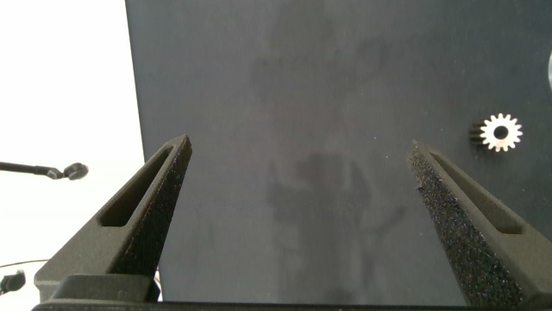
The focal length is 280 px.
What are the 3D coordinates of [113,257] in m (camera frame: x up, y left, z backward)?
(-0.025, 0.041, -0.069)

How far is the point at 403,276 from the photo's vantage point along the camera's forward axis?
0.358 metres

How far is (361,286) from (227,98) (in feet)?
1.016

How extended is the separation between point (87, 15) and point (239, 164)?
0.325 m

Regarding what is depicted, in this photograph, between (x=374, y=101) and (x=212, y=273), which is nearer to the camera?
(x=374, y=101)

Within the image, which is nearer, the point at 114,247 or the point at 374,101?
the point at 114,247

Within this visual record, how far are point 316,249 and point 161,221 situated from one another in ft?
1.034

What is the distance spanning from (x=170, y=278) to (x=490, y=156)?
0.460 m

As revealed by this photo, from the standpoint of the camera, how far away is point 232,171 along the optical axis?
390 millimetres

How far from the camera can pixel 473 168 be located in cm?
34.1

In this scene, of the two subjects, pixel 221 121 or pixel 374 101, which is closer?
pixel 374 101

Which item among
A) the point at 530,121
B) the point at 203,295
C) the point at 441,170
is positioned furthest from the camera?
the point at 203,295

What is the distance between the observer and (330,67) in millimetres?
365

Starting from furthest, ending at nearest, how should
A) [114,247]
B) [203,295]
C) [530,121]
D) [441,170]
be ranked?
[203,295]
[530,121]
[441,170]
[114,247]

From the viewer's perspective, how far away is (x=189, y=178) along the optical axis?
1.315 ft

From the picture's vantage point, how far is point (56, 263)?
0.067m

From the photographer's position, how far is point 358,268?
1.206 ft

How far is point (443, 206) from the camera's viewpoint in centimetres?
9.9

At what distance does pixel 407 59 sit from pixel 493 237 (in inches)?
12.80

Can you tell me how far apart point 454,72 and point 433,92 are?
0.034 m

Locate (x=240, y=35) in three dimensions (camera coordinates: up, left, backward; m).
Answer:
(0.163, 0.049, -0.382)

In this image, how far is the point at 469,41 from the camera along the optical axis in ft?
1.108

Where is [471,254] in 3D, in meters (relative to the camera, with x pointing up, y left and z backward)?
(-0.030, -0.059, -0.084)
